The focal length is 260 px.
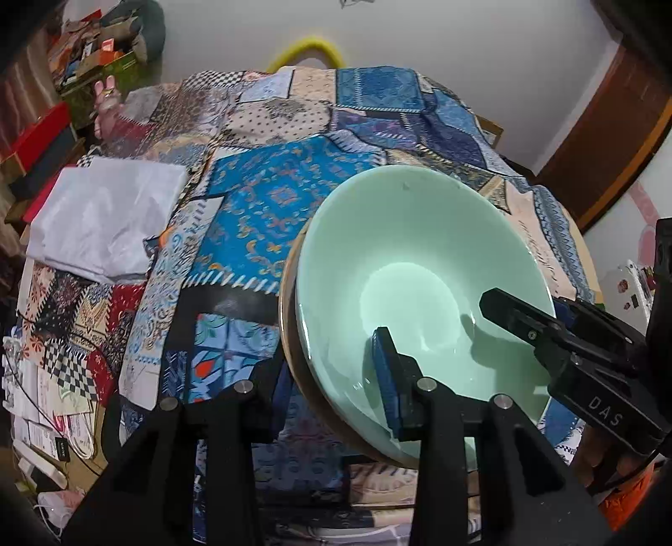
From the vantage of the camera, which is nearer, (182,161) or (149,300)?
(149,300)

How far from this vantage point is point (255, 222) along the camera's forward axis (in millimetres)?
257

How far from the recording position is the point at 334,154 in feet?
1.183

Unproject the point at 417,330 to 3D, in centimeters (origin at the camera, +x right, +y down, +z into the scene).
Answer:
(4.6, 3.3, 13.9)

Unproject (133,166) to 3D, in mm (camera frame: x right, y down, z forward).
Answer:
(-432, -224, 388)

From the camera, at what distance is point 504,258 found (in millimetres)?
136

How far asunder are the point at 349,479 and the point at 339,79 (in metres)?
0.890

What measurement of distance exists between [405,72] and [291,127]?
0.454m

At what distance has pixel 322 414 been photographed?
83 mm

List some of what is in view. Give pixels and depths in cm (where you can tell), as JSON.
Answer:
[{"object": "pale green bowl", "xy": [416, 269], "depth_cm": 15.2}, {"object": "folded white cloth", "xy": [105, 219]}]

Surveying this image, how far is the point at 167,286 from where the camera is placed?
234mm

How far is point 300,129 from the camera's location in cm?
48.9

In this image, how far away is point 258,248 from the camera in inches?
9.47

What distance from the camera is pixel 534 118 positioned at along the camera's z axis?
1318 mm

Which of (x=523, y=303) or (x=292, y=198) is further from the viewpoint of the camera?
(x=292, y=198)

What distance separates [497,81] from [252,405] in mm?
2021

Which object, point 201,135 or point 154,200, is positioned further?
point 201,135

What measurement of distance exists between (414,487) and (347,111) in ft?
2.327
